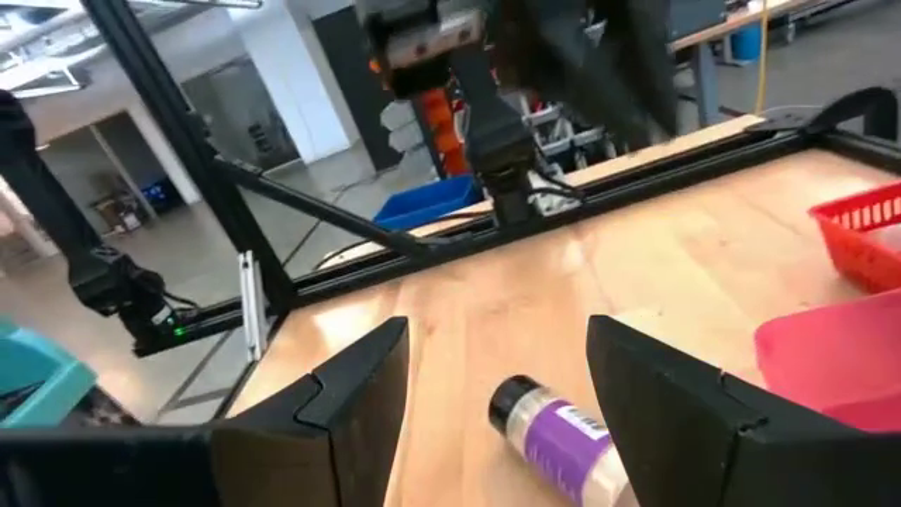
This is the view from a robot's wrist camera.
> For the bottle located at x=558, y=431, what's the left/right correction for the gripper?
5 centimeters to the right
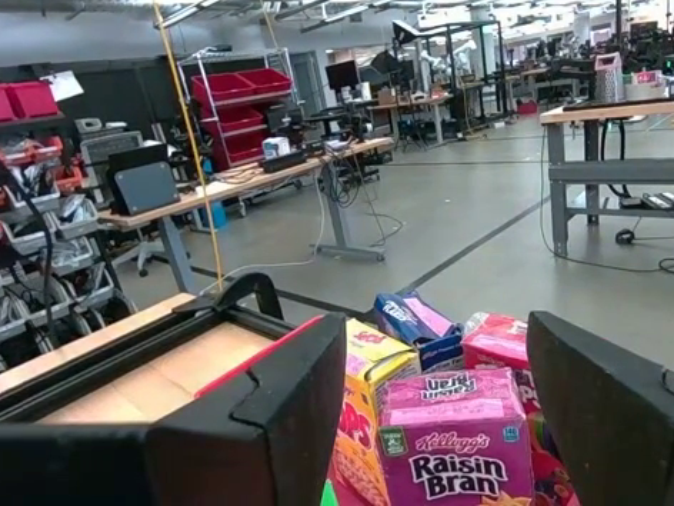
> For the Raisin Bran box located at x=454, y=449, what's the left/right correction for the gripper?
2 centimeters to the right
